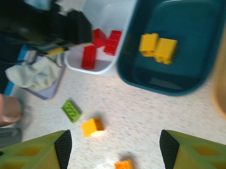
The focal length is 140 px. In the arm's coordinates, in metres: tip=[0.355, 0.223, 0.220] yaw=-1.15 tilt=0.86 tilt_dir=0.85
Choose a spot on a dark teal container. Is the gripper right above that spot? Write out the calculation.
Dark teal container: pixel (197, 21)
Going straight down, the gripper lands at: (162, 131)
Error right in the picture ≈ 0.099 m
Error up in the picture ≈ 0.220 m
Picture right, in the arm's axes = (cos(yaw), sin(yaw)) = (cos(-1.15), sin(-1.15)) = (0.408, -0.913)
Picture up, in the arm's axes = (-sin(yaw), cos(yaw)) = (0.913, 0.408)
Move = error right × picture right + error up × picture up = 0.099 × (0.408, -0.913) + 0.220 × (0.913, 0.408) = (0.241, -0.001) m
New position = tip + move = (0.355, 0.223) + (0.241, -0.001) = (0.596, 0.222) m
Distance to move = √(0.241² + (-0.001)²) = 0.241 m
Lined up (within 0.02 m)? 0.241 ≥ 0.02, so no
